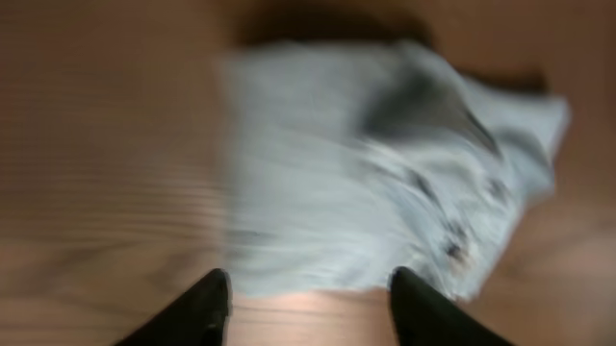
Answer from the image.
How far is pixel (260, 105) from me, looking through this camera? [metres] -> 0.214 m.
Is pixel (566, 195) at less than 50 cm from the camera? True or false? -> True.
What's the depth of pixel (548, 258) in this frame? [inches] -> 11.3 in.
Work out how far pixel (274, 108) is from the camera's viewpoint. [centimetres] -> 21.6 cm.
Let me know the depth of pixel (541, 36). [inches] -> 8.7 in.
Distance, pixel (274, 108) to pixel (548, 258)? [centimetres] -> 28.4 cm.
